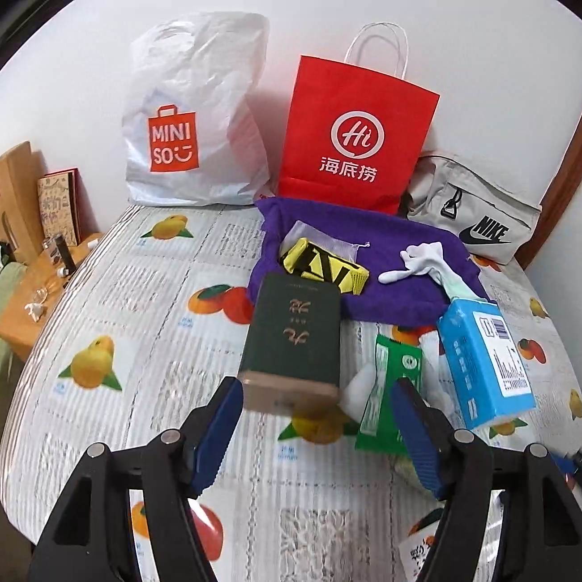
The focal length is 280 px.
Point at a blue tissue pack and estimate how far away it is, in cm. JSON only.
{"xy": [489, 374], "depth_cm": 24.8}
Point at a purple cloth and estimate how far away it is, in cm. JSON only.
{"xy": [419, 305], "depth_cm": 32.0}
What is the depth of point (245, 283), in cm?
32.7
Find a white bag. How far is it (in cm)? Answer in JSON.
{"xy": [451, 198], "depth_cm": 45.0}
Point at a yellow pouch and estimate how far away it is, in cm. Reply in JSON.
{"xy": [310, 261], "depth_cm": 34.7}
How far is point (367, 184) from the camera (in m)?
0.441
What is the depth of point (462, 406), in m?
0.276
